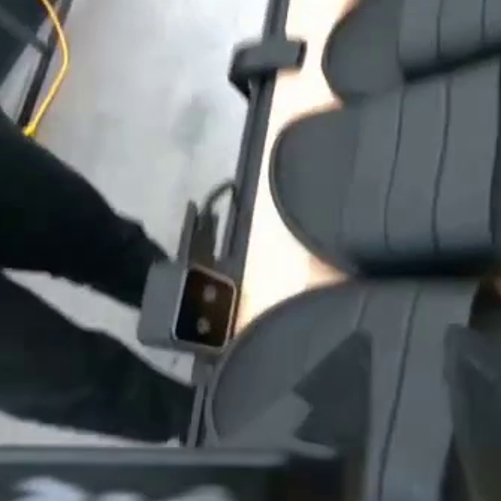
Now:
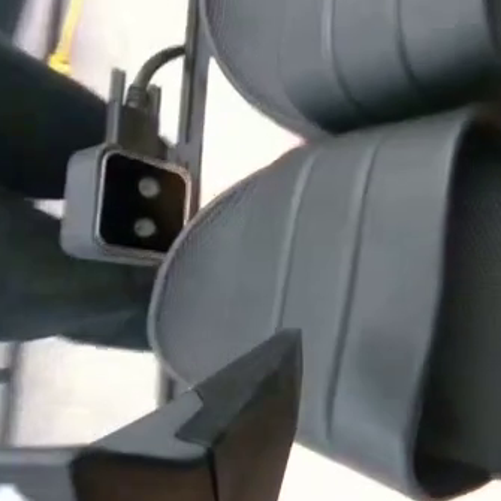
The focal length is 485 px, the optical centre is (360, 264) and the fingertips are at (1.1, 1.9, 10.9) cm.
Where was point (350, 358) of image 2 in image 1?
[397, 435]
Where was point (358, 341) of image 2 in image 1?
[397, 424]
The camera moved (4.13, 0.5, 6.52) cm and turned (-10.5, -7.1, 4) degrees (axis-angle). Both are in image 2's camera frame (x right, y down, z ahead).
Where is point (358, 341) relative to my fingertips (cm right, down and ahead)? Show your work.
In image 1: (397, 424)
Lens distortion: small
Without the rotation = (397, 424) rotated by (10.5, 7.1, -4) degrees = (463, 327)
Parallax in x = 463 - 358 = 105 px
Pixels from centre = 463 - 360 = 103 px
Depth = (focal length · move right - pixels from centre · move ahead) / parallax = (485 · 4.13 - 103 · 6.52) / 105 = (2003.05 - 671.56) / 105 = 1331.49 / 105 = 12.7 cm
Right of the camera = (x - centre x) · depth / focal length = (358 - 360) · 12.7 / 485 = -0.1 cm
Down from the camera = (y - centre y) · depth / focal length = (341 - 264) · 12.7 / 485 = 2.0 cm
From the fingertips = (right, down, depth) - fingertips = (-0.1, 2.0, 12.7) - (1.1, 1.9, 10.9) = (-1.2, 0.1, 1.8) cm
Between the fingers? no
